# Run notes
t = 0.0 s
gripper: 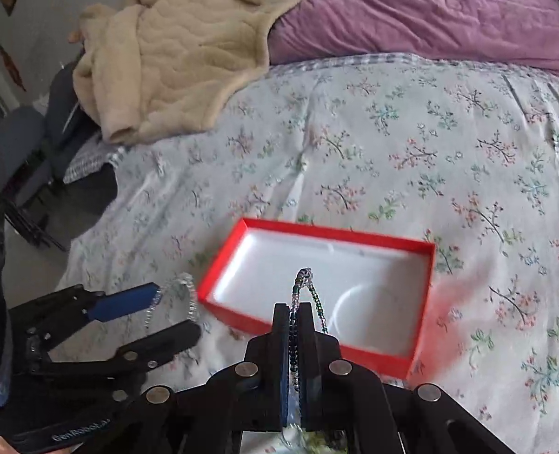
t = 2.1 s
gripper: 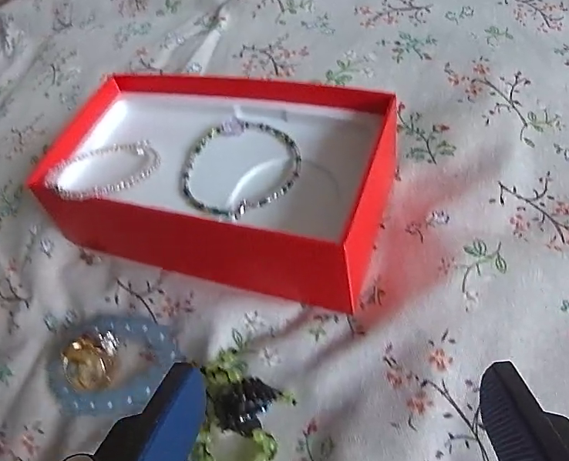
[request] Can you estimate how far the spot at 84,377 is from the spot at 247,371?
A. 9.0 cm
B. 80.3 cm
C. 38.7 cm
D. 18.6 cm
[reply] A
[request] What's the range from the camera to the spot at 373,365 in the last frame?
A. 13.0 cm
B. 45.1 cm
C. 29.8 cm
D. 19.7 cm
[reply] D
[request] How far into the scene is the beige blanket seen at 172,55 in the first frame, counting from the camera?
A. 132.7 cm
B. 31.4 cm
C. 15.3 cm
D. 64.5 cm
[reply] D
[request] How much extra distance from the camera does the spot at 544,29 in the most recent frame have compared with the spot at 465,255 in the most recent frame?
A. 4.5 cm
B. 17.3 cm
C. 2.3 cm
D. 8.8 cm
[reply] D
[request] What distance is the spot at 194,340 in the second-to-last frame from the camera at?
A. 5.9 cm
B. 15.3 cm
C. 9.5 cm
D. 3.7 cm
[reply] B
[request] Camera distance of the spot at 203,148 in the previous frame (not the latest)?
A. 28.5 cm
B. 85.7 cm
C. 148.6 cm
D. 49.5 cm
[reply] D
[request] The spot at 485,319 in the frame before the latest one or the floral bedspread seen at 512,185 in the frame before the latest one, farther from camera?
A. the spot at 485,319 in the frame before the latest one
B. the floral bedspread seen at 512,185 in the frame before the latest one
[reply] B
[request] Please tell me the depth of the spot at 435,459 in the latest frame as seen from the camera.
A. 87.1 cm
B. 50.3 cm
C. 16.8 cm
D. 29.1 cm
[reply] C
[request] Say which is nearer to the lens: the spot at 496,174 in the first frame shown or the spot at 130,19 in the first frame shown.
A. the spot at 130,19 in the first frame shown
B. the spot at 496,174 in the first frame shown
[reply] B
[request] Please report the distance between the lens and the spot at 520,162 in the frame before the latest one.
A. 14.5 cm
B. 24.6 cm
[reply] B
